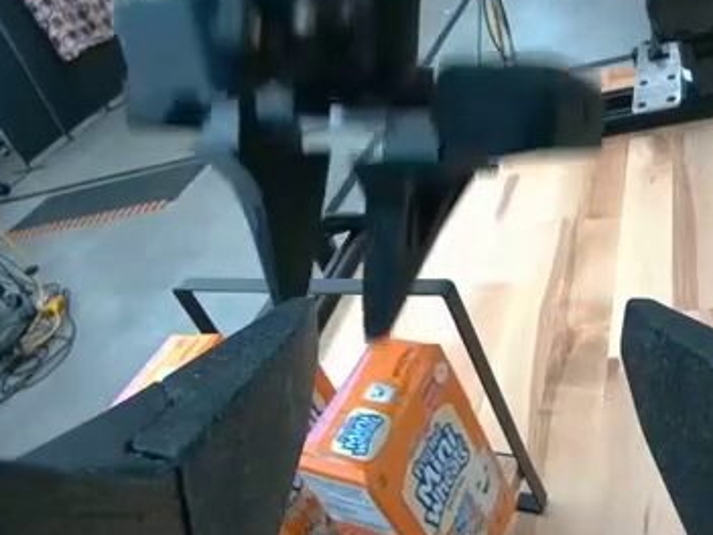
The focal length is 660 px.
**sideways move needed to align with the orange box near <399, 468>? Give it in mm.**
16 millimeters left

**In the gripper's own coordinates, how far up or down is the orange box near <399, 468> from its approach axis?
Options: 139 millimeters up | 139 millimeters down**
139 millimeters down

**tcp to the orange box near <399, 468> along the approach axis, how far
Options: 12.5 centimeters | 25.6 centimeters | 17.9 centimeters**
12.5 centimeters

